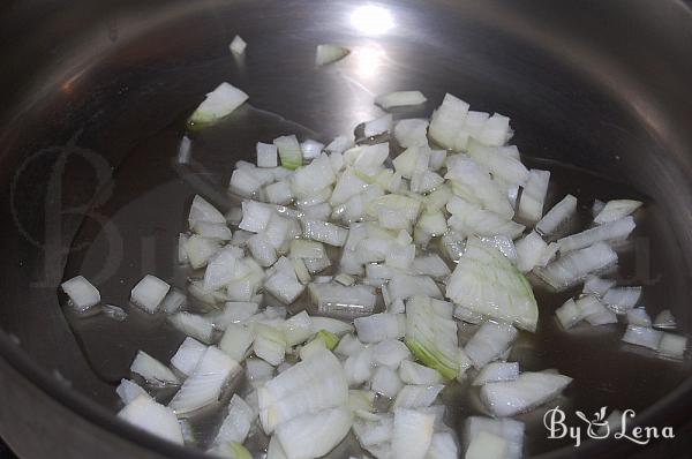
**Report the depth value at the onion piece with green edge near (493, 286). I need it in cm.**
38.1

